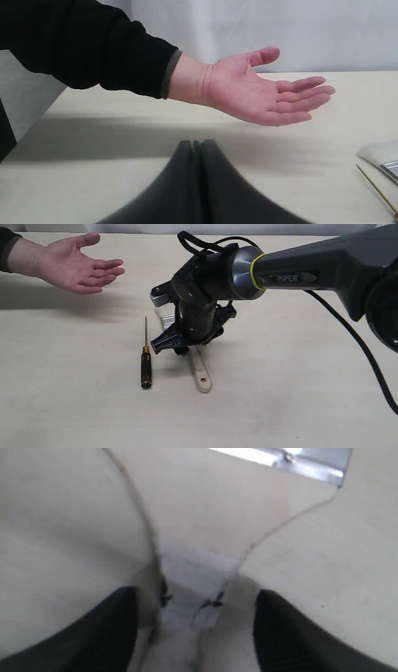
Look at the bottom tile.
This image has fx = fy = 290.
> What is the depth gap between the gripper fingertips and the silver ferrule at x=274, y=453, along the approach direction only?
Around 0.8 inches
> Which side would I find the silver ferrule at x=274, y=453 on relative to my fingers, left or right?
Right
